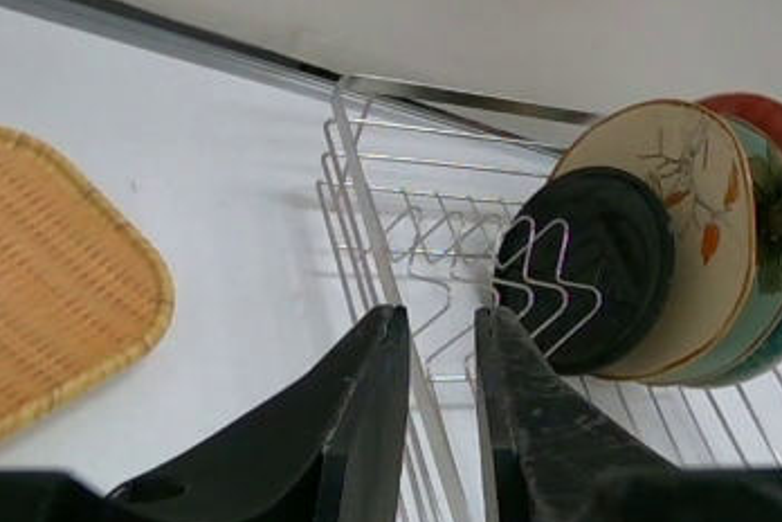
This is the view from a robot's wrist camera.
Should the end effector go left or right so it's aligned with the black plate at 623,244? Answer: Right, no doubt.
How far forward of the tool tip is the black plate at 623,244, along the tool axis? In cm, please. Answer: It's 27.6 centimeters.
